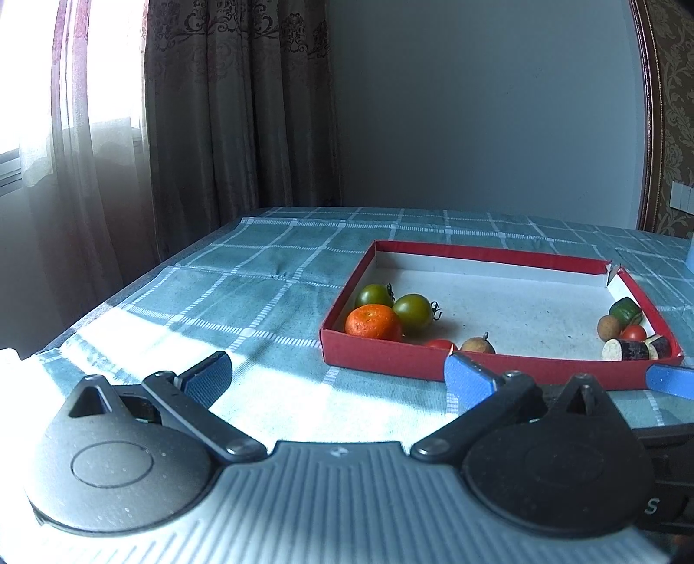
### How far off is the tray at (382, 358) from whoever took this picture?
0.22 m.

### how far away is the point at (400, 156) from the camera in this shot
1.21 m.

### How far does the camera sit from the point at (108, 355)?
0.25 m.

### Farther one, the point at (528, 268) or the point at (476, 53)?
The point at (476, 53).

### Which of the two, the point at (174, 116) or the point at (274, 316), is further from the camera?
The point at (174, 116).

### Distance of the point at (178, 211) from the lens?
0.82 m.

